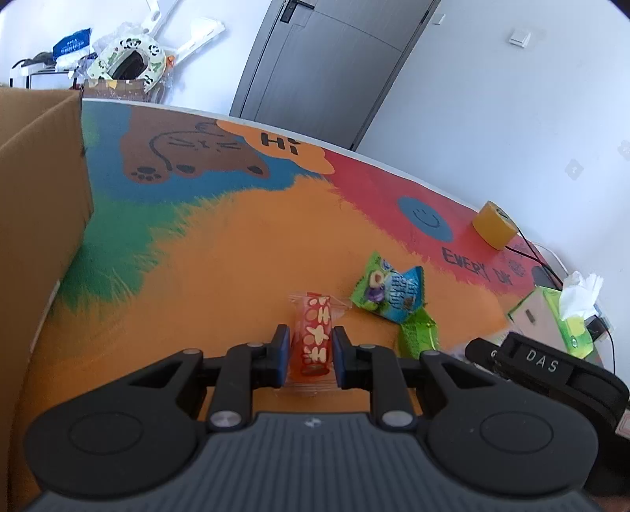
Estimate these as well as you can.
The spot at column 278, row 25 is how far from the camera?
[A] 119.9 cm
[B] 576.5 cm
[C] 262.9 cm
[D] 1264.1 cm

A

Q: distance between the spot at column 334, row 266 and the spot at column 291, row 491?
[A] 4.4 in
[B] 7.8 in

B

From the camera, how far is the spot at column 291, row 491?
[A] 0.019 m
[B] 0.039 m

B

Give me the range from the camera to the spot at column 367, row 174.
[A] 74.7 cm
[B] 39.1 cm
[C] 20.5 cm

B

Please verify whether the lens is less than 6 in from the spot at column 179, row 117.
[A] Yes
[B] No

B

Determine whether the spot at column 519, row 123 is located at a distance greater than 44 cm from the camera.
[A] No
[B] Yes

B

